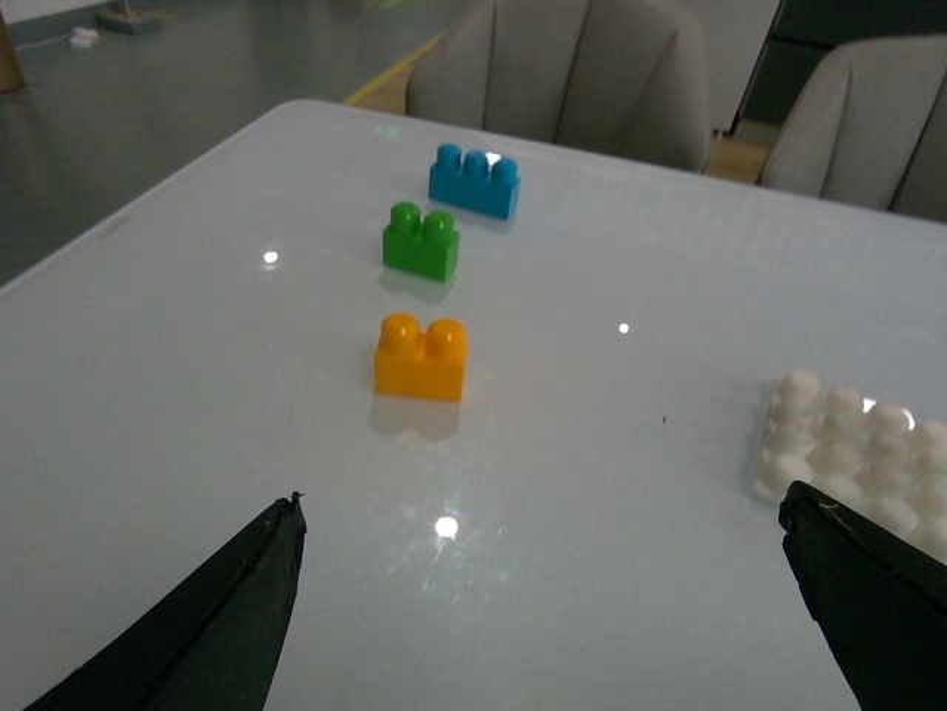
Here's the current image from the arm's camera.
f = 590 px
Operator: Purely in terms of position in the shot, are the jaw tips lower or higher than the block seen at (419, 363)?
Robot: lower
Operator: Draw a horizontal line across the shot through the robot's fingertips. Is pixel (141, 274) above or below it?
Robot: above
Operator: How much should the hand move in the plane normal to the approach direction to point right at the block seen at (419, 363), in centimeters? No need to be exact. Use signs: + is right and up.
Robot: [-5, -13]
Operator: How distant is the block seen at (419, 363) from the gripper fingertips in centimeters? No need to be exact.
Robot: 31
